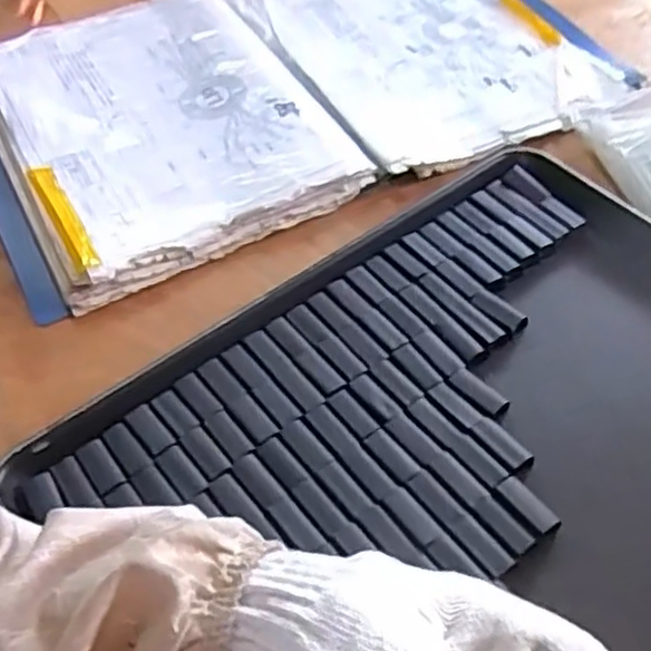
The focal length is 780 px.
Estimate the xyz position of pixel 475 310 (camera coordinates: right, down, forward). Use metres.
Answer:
(0.087, -0.009, 0.449)

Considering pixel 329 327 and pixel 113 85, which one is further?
pixel 113 85

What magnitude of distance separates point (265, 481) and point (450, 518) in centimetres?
9.2

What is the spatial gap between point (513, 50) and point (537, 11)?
0.07 metres

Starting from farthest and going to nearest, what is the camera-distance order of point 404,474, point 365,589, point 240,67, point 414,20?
point 414,20 > point 240,67 > point 404,474 > point 365,589

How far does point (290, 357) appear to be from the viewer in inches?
17.02

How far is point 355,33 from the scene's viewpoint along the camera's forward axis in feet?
2.16

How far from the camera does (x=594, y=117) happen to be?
22.06 inches

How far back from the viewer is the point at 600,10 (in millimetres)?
676

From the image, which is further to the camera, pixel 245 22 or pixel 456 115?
pixel 245 22

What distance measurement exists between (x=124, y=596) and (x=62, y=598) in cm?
4.1

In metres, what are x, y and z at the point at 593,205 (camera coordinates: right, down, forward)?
(0.173, -0.077, 0.498)

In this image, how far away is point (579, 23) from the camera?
67.4 centimetres

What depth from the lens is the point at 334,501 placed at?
376 mm

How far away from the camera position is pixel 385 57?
634 millimetres

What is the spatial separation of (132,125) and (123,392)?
249mm

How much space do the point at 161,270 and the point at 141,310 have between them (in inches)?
1.15

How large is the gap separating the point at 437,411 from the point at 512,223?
15.2 cm

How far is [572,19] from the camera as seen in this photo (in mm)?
675

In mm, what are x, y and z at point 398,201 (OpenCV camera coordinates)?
(50, -85, 535)

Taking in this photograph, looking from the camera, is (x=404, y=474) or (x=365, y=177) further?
(x=365, y=177)

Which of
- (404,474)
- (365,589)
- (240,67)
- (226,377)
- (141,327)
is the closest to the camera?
(365,589)

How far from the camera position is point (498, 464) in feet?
1.25
